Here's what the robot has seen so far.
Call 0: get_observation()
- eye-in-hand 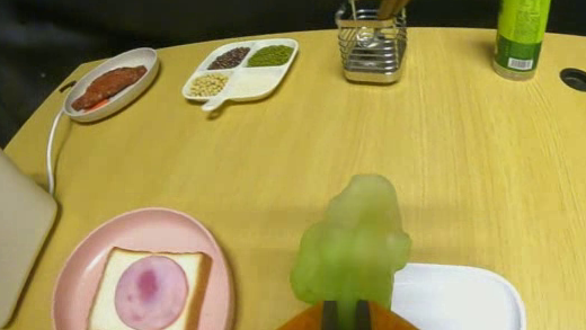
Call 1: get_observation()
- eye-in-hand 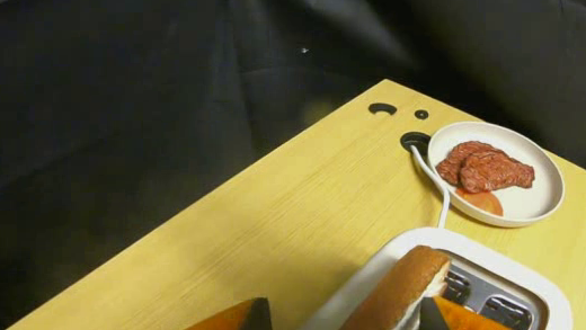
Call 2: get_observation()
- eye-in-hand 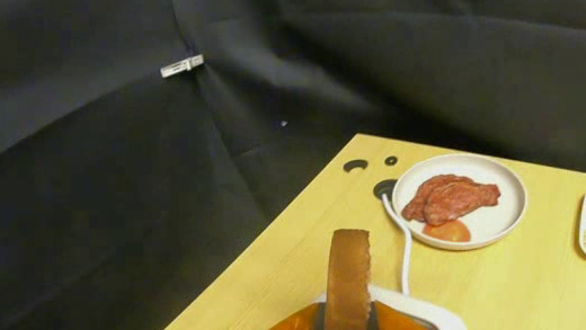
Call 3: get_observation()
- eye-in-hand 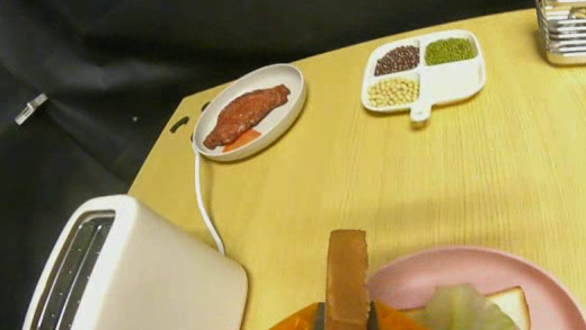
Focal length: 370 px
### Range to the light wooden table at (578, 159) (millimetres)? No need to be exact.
261 millimetres

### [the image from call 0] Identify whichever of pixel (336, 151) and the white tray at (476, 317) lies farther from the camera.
pixel (336, 151)

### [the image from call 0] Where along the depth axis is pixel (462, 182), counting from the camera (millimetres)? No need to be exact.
318 millimetres

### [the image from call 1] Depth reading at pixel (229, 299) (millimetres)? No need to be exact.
315 millimetres

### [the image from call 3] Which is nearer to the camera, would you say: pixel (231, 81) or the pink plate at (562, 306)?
the pink plate at (562, 306)

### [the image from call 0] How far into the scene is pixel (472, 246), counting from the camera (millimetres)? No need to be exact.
268 millimetres

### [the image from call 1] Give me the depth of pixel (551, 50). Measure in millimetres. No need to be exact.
450 millimetres

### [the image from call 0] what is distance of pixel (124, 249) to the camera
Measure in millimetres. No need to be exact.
331 millimetres

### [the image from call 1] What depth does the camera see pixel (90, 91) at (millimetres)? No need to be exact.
563 millimetres

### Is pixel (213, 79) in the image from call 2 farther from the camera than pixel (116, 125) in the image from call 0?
yes

